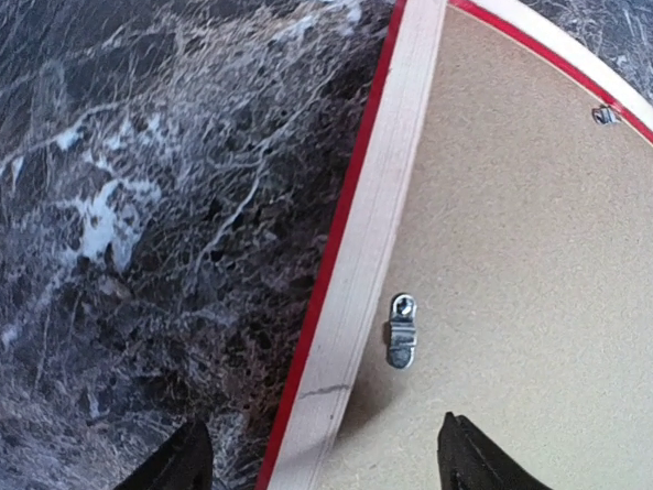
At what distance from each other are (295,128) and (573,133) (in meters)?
0.118

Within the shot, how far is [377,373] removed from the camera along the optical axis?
0.114 meters

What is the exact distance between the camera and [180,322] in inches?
4.44

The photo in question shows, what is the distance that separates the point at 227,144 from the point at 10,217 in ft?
0.274

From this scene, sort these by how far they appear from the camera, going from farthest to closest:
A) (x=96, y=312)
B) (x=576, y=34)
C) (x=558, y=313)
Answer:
1. (x=576, y=34)
2. (x=558, y=313)
3. (x=96, y=312)

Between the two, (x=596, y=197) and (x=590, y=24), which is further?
(x=590, y=24)

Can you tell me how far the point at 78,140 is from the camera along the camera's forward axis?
0.106 m

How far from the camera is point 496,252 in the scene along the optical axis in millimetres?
124

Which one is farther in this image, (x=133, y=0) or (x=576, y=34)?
(x=576, y=34)

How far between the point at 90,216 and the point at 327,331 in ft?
0.276

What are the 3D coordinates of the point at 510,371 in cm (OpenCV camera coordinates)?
(6.9, 4.7, 12.5)

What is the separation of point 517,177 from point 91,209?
0.494ft

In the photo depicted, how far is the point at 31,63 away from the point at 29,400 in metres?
0.125

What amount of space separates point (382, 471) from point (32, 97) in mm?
184

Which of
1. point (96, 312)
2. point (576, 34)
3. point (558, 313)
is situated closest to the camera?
point (96, 312)

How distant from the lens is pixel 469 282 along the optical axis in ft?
0.399

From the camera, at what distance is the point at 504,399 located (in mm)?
125

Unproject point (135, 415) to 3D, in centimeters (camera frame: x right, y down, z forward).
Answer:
(-6.5, 5.8, 10.9)

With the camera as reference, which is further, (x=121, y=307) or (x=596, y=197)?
(x=596, y=197)

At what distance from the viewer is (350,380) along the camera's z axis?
0.105m

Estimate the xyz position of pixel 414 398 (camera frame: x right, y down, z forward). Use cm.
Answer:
(3.0, 5.1, 11.7)

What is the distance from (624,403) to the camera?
14.2 cm

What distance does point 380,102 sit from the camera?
10.6 cm
